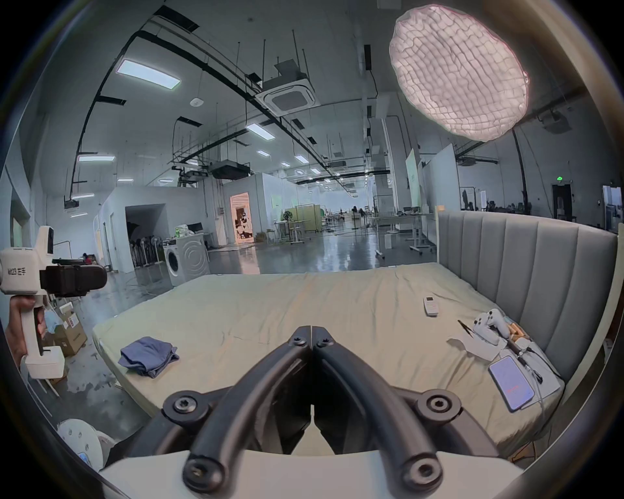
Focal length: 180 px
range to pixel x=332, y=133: 679.0 cm
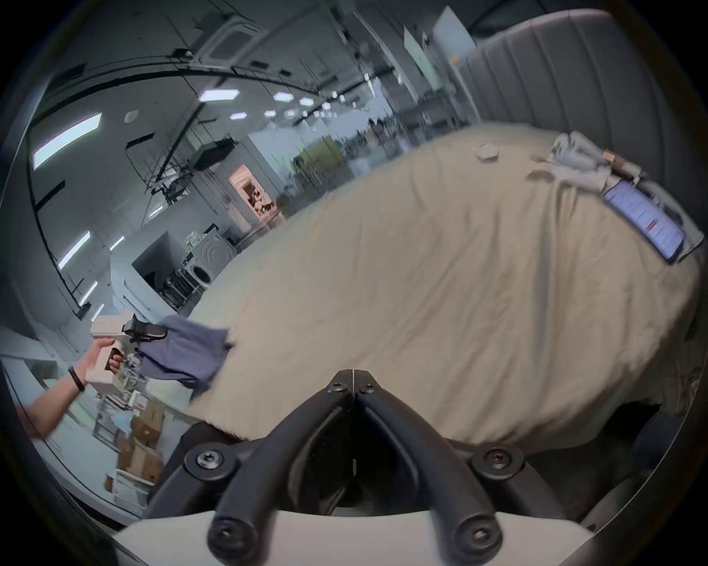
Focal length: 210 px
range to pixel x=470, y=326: 17.7 cm
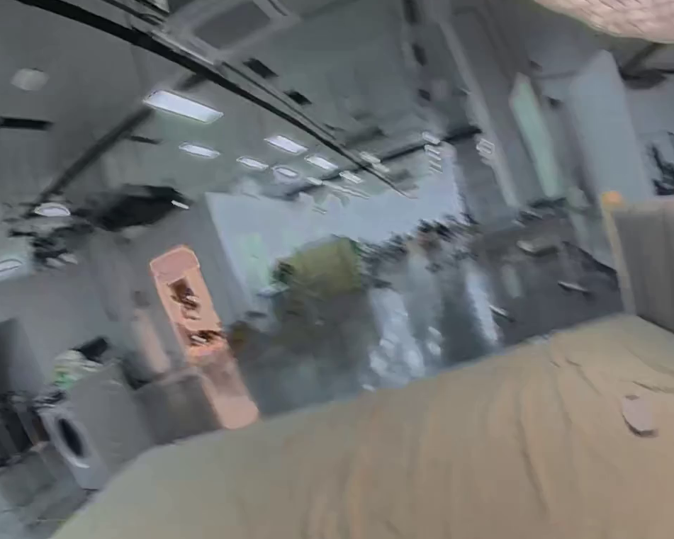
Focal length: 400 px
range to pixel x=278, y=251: 769.8 cm
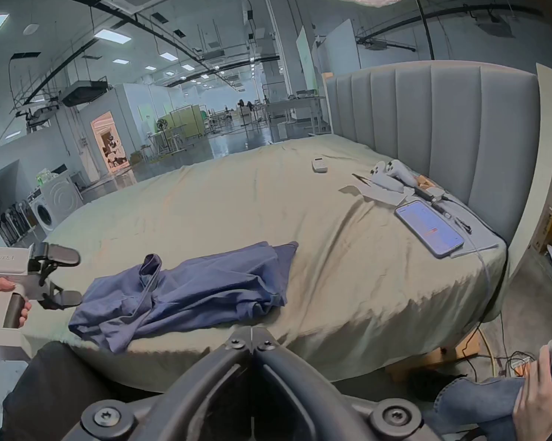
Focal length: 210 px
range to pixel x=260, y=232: 44.5 cm
